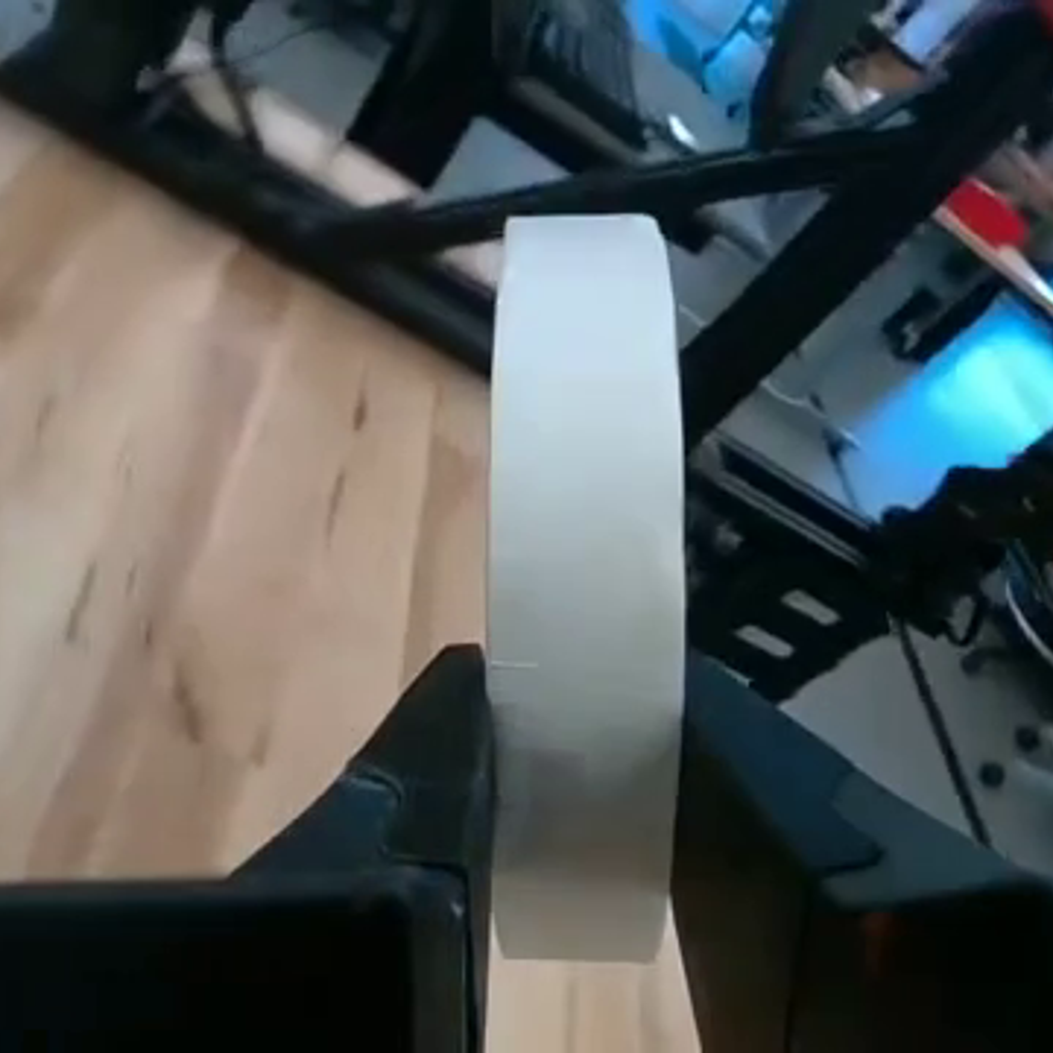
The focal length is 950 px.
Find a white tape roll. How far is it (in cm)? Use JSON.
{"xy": [586, 618], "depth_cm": 8.7}
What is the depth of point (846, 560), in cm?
63.8
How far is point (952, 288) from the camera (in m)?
4.022
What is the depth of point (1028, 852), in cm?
226.2
